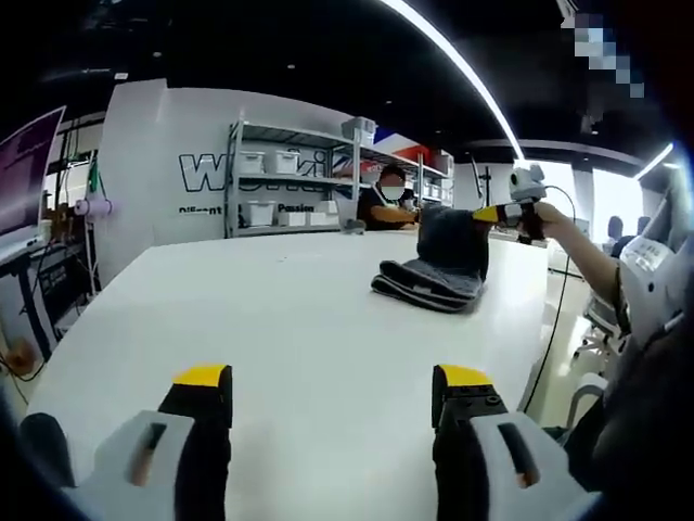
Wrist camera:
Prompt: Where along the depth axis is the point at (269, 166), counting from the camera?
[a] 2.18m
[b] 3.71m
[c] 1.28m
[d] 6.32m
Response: a

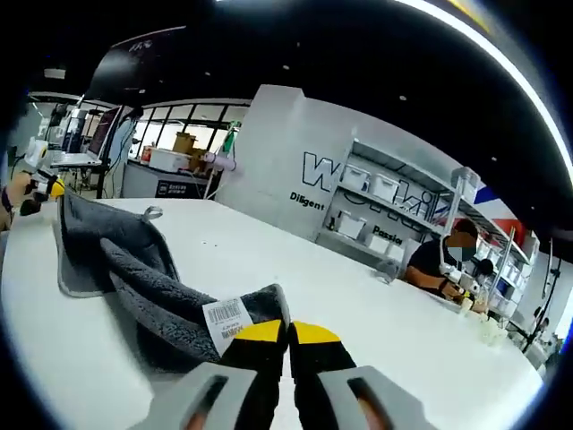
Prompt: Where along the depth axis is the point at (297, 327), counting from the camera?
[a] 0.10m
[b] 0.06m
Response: a

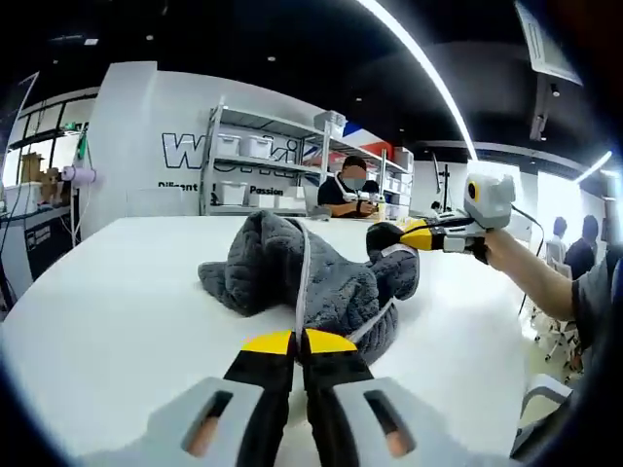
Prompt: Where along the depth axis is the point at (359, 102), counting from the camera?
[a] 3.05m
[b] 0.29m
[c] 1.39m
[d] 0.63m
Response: a

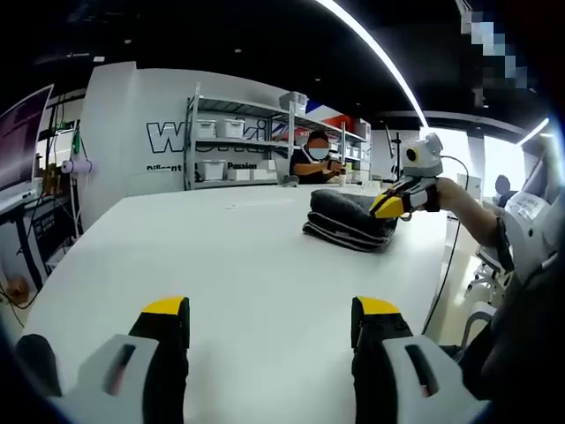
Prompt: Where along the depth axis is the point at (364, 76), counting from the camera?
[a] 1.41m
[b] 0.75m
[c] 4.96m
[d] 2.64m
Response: d

